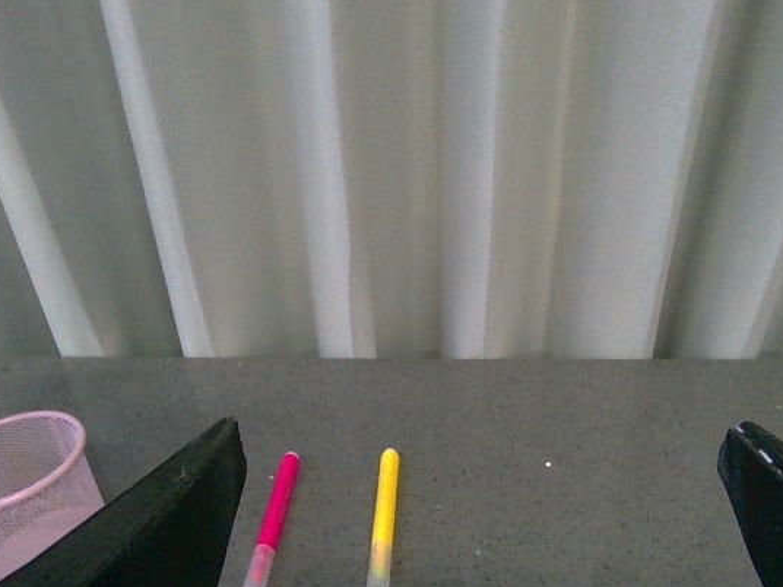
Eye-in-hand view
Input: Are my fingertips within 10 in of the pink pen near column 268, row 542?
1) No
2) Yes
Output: 1
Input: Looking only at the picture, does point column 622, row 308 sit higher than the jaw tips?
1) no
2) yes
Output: 2
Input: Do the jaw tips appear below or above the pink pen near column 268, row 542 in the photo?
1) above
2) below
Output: 1
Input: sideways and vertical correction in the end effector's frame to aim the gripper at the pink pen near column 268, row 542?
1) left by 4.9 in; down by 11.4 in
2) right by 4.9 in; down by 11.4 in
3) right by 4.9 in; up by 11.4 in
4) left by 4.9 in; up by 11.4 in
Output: 1
